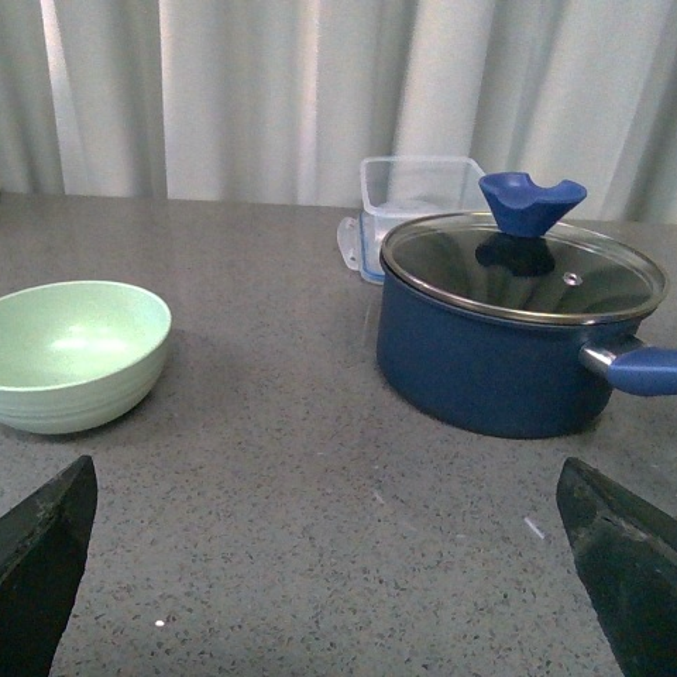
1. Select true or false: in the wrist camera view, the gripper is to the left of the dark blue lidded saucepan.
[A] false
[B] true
B
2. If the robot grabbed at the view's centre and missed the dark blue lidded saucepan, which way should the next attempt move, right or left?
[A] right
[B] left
A
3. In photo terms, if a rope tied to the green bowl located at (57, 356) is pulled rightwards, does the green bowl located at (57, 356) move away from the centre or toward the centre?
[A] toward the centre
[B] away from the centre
A
